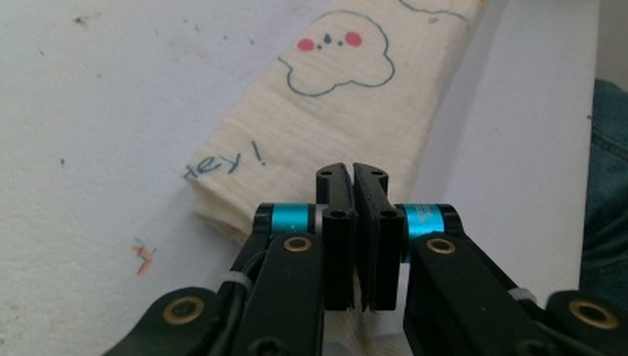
how far away is the cloth at <336, 92> from the camera in this shot It's 0.141 metres away.
